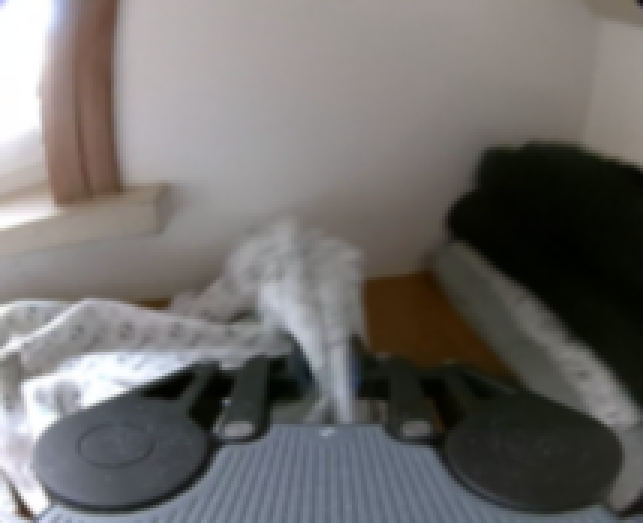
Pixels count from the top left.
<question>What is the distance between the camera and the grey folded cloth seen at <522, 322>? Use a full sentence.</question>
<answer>The distance between the lens and the grey folded cloth seen at <522, 322> is 219mm.</answer>
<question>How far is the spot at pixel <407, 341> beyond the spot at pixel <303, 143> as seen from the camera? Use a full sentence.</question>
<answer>Along the optical axis, the spot at pixel <407, 341> is offset behind the spot at pixel <303, 143> by 42mm.</answer>
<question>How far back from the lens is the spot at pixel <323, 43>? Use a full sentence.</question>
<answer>The spot at pixel <323, 43> appears at a camera distance of 169mm.</answer>
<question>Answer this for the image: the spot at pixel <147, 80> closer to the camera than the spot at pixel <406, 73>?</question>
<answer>Yes</answer>
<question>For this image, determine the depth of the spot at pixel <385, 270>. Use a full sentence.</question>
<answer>The spot at pixel <385, 270> sits 306mm from the camera.</answer>
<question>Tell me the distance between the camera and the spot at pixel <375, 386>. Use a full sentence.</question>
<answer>The distance between the lens and the spot at pixel <375, 386> is 89mm.</answer>
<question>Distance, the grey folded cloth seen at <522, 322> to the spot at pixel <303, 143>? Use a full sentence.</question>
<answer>The distance separating the grey folded cloth seen at <522, 322> and the spot at pixel <303, 143> is roughly 235mm.</answer>
